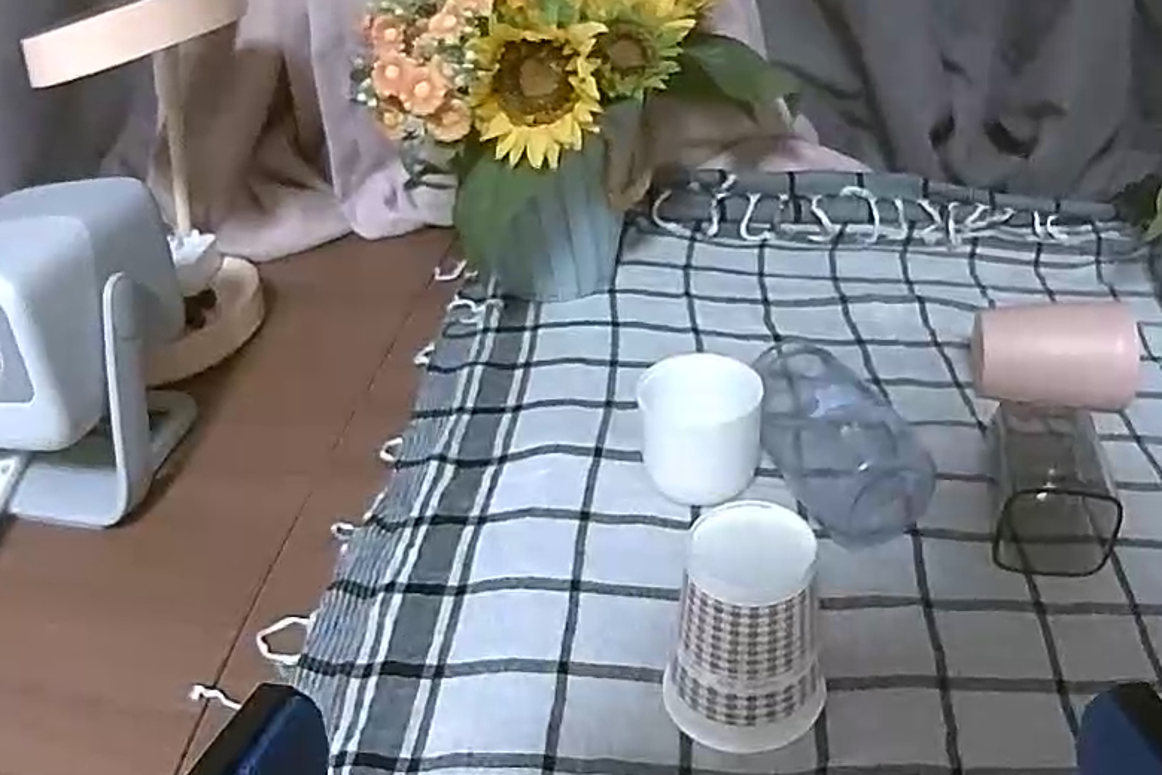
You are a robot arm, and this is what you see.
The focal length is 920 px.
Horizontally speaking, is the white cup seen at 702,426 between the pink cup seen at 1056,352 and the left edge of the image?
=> yes
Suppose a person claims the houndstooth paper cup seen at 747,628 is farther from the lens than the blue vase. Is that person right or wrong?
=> wrong
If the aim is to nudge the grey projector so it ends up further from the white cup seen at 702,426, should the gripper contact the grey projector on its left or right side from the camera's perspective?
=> right
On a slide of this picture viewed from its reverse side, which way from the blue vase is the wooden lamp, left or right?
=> right
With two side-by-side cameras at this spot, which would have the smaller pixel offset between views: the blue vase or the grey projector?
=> the blue vase
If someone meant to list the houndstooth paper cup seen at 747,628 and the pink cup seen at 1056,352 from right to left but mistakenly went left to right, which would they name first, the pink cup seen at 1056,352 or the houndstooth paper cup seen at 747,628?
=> the houndstooth paper cup
